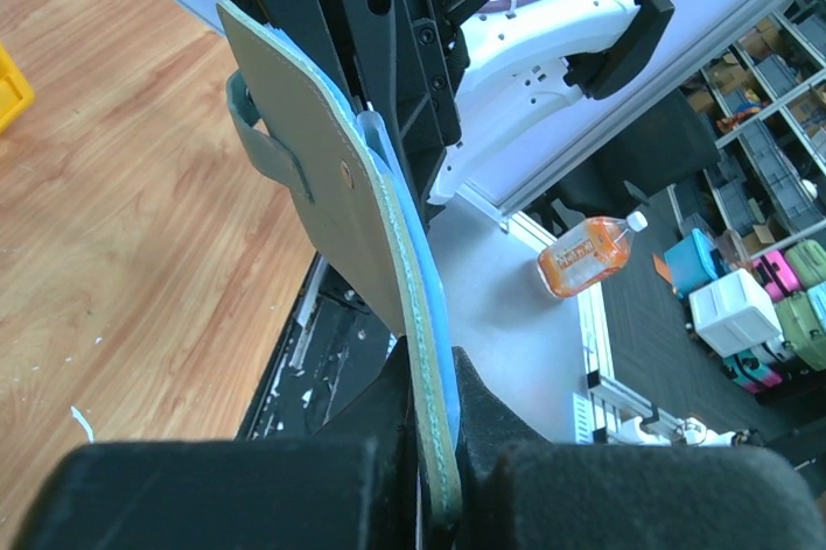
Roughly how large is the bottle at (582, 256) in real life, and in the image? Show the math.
Actual size ≈ 20.3 cm
Endpoints: (544, 280), (646, 219)
Size in pixels = √((646 - 544)² + (280 - 219)²) = 119 px
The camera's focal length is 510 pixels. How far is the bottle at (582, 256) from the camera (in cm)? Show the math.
Distance = focal length × actual size / size in pixels = 510 × 20.3 / 119 = 87.0 cm
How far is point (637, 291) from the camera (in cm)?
353.5
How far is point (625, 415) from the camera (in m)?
0.897
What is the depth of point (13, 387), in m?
0.365
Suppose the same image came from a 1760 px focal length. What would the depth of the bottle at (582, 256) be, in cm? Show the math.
Distance = focal length × actual size / size in pixels = 1760 × 20.3 / 119 = 300.2 cm
